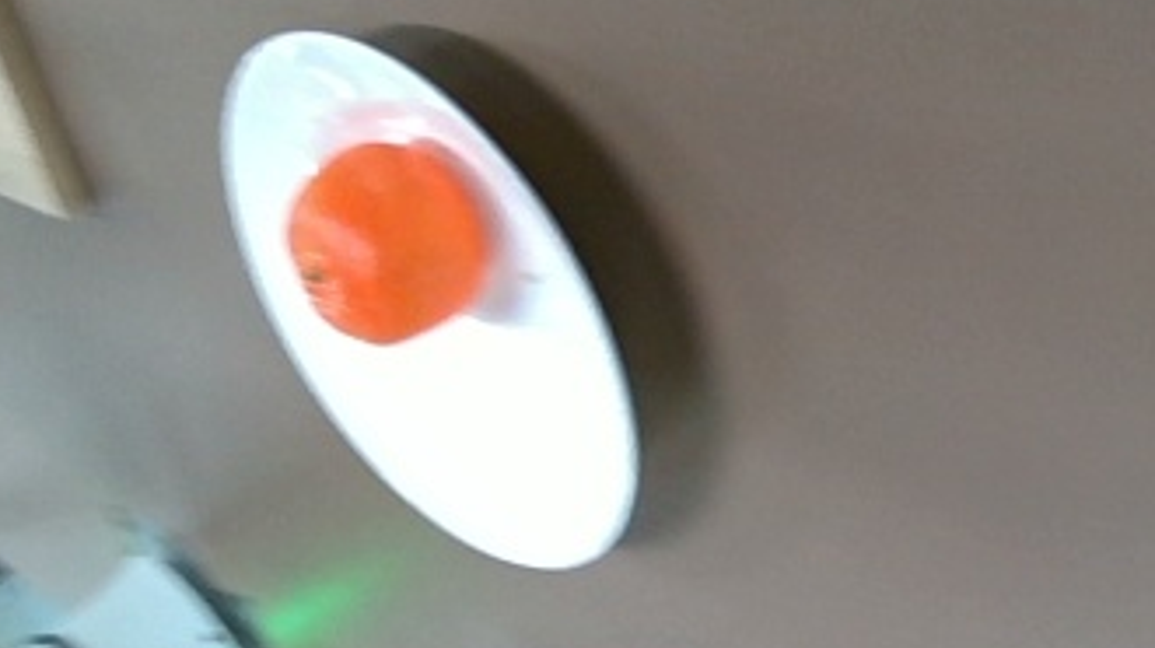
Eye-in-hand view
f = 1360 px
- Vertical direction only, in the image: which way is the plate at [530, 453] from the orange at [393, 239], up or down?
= down
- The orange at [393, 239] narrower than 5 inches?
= yes
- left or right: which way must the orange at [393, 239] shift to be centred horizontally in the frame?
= right
